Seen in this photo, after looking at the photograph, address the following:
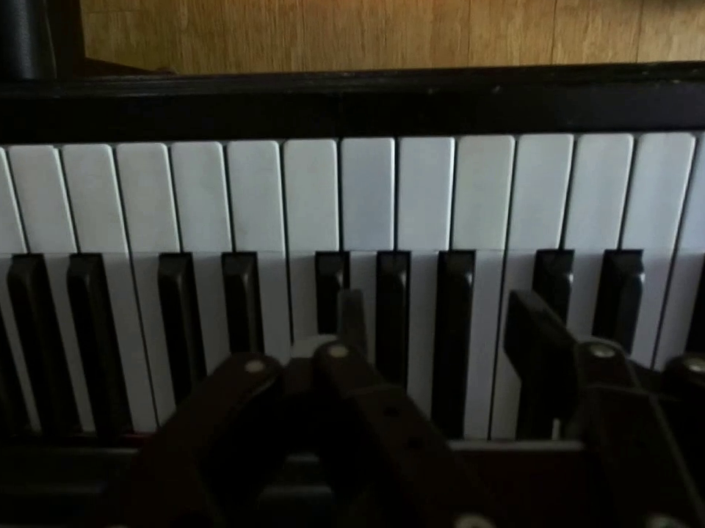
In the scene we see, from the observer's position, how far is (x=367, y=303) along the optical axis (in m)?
0.239

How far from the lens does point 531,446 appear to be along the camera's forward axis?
0.099 meters

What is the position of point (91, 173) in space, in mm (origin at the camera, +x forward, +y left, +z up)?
(225, 111, 38)

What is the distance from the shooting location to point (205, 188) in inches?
8.87

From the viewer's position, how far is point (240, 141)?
0.720 feet

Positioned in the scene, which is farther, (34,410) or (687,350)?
(34,410)

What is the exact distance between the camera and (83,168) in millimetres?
224

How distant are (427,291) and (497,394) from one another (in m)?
0.062

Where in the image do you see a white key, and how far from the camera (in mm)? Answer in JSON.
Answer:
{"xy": [425, 193], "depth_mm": 224}

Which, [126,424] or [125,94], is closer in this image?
[125,94]

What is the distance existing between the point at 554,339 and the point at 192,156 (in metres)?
0.157

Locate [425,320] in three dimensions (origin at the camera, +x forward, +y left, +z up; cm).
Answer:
(24.2, -3.2, -2.5)

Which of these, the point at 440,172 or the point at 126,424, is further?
the point at 126,424

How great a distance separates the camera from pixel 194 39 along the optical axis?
0.910 metres

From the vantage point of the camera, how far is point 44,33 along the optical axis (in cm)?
50.2

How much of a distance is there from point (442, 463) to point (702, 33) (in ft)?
3.432

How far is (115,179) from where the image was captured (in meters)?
0.225

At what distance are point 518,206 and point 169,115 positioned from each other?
154 millimetres
